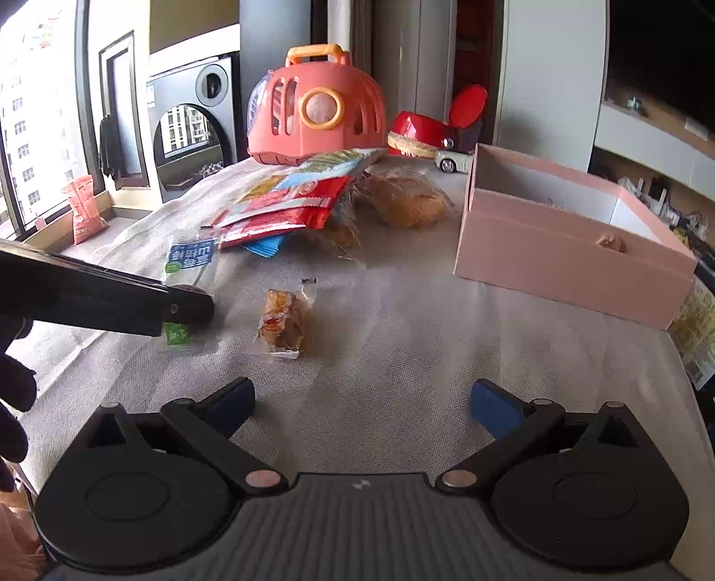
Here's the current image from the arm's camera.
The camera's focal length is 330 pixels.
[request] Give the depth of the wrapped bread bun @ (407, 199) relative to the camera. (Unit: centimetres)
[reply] 28.2
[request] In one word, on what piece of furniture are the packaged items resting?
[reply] Table
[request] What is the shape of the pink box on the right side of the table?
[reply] The pink box is rectangular.
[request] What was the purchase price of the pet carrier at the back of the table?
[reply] The purchase price of the pet carrier cannot be determined from the photo.
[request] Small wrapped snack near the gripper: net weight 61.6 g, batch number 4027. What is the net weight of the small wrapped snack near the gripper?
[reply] The net weight of the small wrapped snack is 61.6 g.
